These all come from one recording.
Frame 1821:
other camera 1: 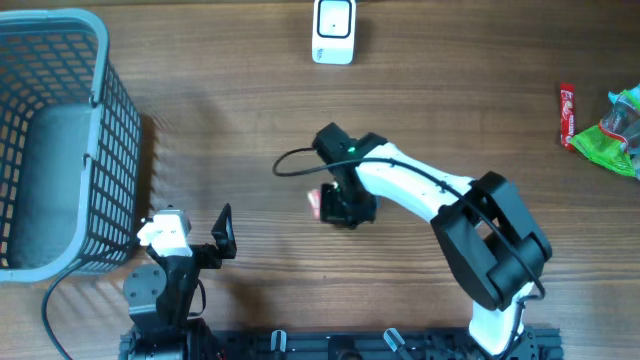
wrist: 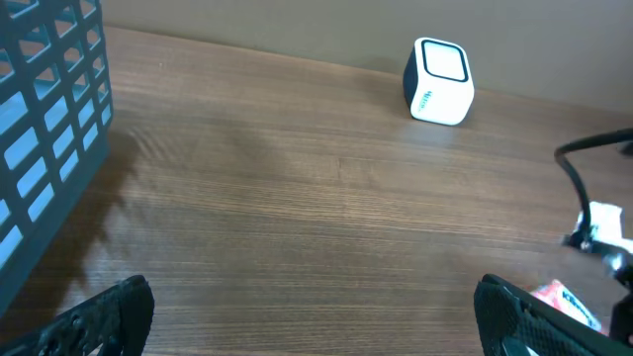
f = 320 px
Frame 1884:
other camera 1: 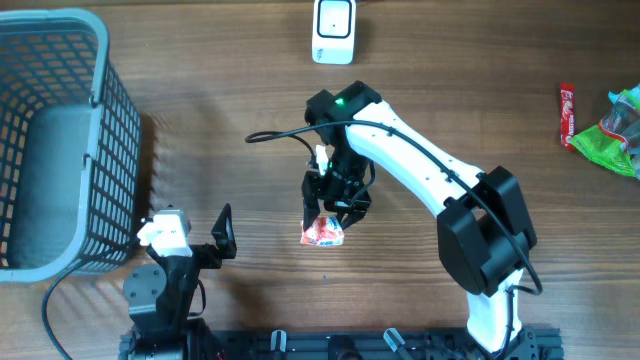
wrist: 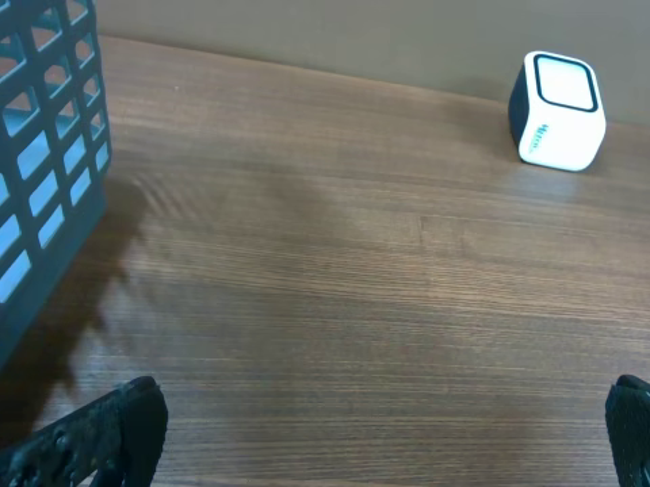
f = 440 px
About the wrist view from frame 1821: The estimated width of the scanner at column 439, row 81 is 11.1 cm.
